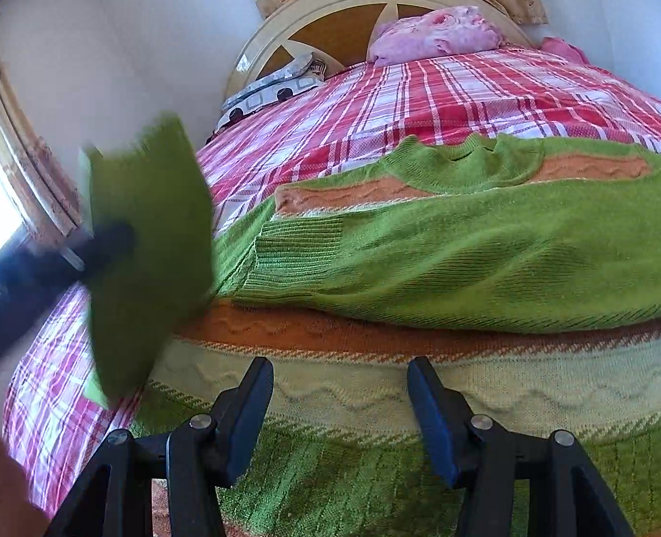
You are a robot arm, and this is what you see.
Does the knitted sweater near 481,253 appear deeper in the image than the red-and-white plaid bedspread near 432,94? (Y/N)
N
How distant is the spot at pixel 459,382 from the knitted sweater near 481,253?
roughly 63 millimetres
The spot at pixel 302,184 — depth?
Looks like 274 millimetres.
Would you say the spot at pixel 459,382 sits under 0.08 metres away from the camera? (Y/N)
N
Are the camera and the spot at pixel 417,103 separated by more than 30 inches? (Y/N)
N
